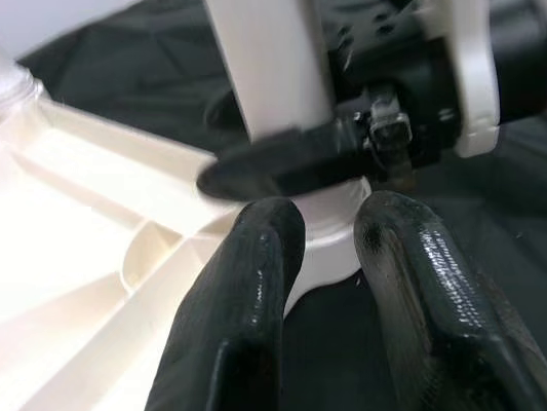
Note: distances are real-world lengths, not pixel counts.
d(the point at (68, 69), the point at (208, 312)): 469 mm
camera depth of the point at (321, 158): 150 mm
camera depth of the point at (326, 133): 151 mm
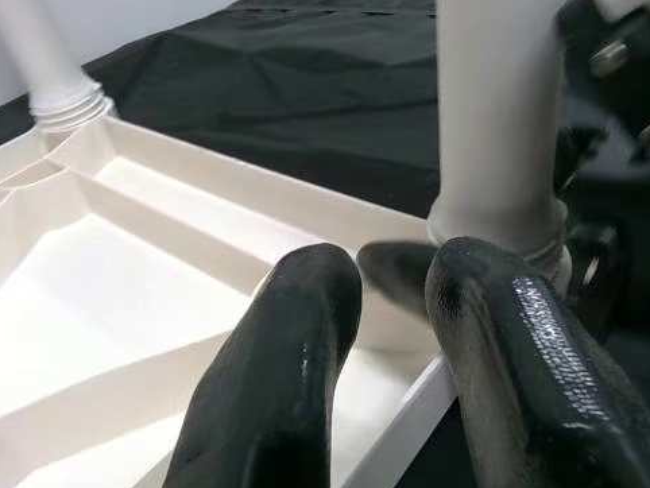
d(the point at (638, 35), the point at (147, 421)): 195 mm
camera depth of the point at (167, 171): 340 mm
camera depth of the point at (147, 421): 206 mm
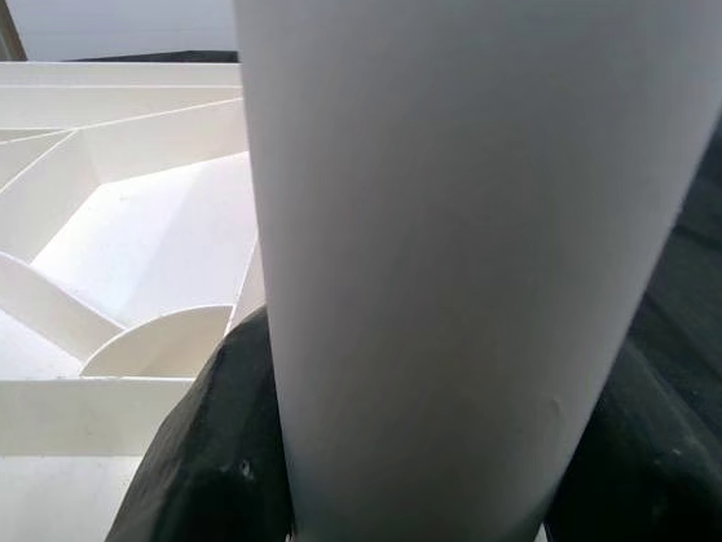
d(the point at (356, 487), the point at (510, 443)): 17 mm
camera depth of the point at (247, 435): 56 mm
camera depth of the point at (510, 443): 53 mm
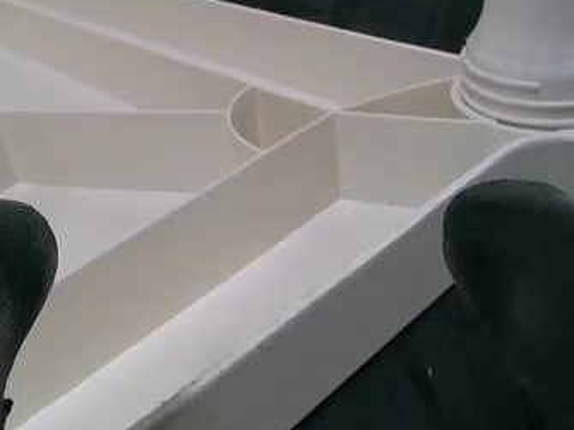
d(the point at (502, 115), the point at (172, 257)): 95 mm
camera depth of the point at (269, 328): 137 mm
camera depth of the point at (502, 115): 189 mm
